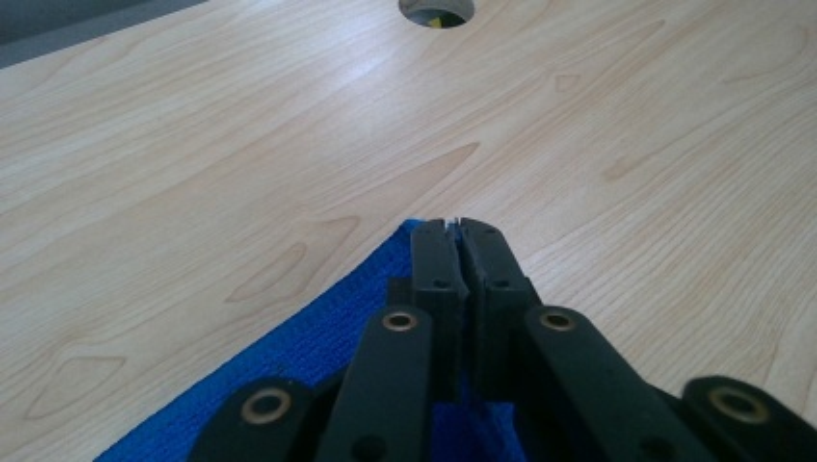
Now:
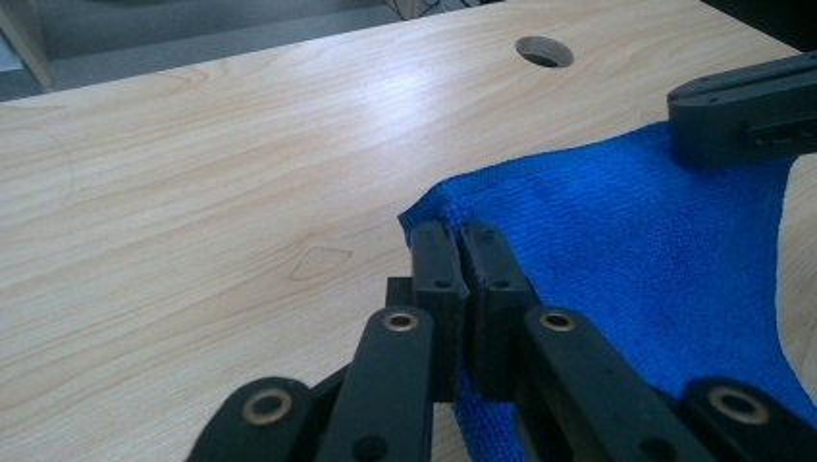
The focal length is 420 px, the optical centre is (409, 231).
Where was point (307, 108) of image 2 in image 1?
[98, 135]
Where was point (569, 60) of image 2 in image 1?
[470, 13]
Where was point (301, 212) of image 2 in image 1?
[63, 302]
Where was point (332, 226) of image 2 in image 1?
[106, 317]
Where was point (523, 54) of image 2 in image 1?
[410, 13]
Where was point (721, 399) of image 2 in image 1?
on the gripper
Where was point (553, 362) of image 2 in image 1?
on the gripper
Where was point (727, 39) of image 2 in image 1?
out of view
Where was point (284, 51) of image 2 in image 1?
[80, 50]
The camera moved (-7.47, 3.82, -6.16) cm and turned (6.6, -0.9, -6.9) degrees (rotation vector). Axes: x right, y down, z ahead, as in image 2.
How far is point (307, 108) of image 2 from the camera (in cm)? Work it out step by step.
Match in image 1: (98, 135)
Lens distortion: small
Without the rotation = (98, 135) rotated by (-6.6, 0.9, 6.9) degrees = (126, 151)
Disparity in x = 126 - 307 = -181 px
Pixels from centre = 126 - 409 = -283 px
Depth = (focal length * move right - pixels from centre * move ahead) / disparity = (420 * (-7.47) - (-283) * (-6.16)) / (-181) = (-3137.4 - 1743.28) / (-181) = -4880.68 / (-181) = 27.0 cm
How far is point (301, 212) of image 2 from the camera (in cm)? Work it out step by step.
Match in image 1: (63, 302)
Lens distortion: small
Without the rotation = (63, 302) rotated by (-6.6, 0.9, 6.9) degrees = (58, 309)
Disparity in x = 58 - 301 = -243 px
Pixels from centre = 58 - 409 = -351 px
Depth = (focal length * move right - pixels from centre * move ahead) / disparity = (420 * (-7.47) - (-351) * (-6.16)) / (-243) = (-3137.4 - 2162.16) / (-243) = -5299.56 / (-243) = 21.8 cm
